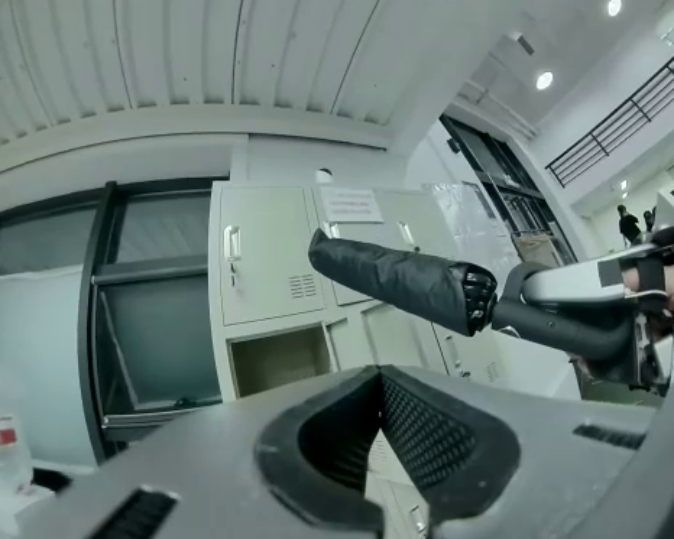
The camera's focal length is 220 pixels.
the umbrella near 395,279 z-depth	8 in
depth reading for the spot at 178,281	48 in
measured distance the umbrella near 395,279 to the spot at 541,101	279 in
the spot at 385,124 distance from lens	65 in
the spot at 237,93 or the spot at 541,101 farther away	the spot at 541,101
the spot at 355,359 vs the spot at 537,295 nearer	the spot at 537,295
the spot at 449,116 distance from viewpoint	134 in
